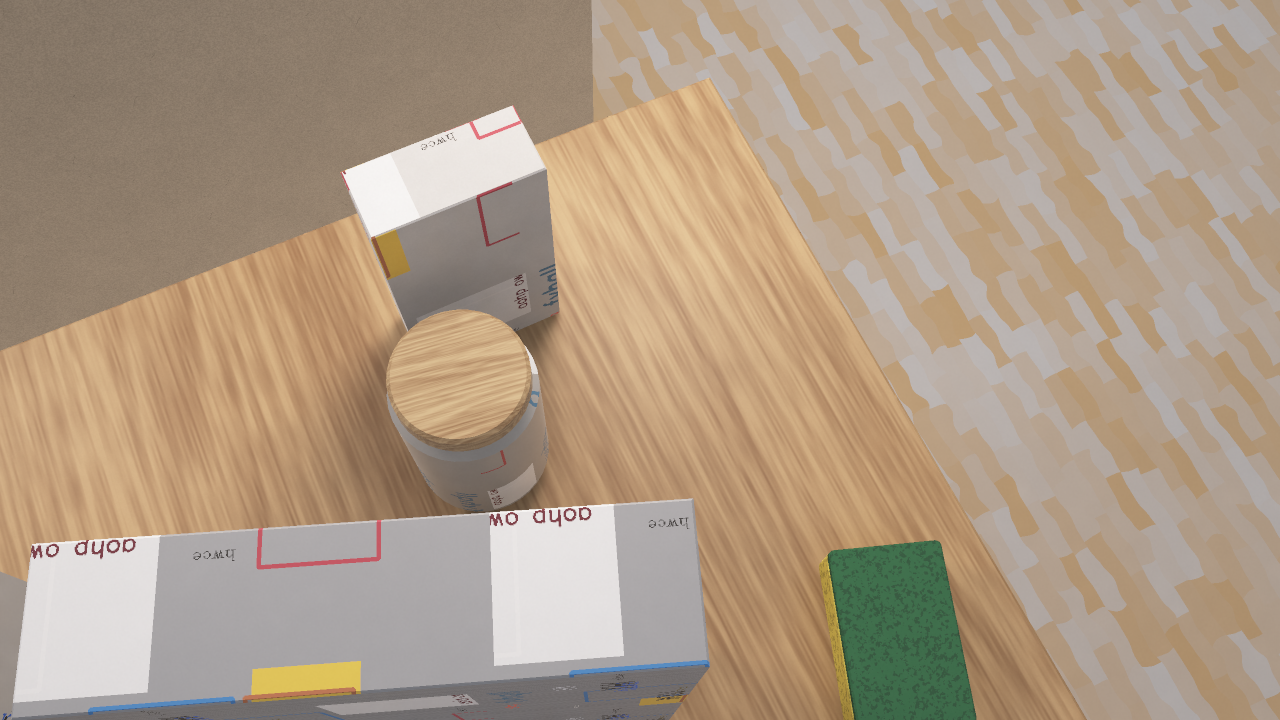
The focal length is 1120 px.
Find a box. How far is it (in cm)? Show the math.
Pixel: (462, 223)
Endpoints: (381, 269), (549, 204)
Apparent size = sqrt((549 - 381)^2 + (269 - 204)^2) = 180 px
Actual size ≈ 8.6 cm
Distance from the camera = focal length * actual size / apparent size = 1120 * 8.6 / 180 = 53.5 cm
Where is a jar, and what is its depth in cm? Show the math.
Pixel: (469, 409)
Endpoints: (406, 445), (537, 373)
Apparent size = sqrt((537 - 406)^2 + (445 - 373)^2) = 149 px
Actual size ≈ 7.1 cm
Distance from the camera = focal length * actual size / apparent size = 1120 * 7.1 / 149 = 53.4 cm
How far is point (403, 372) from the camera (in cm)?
52.4
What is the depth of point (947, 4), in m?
1.526
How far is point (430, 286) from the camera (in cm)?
56.8
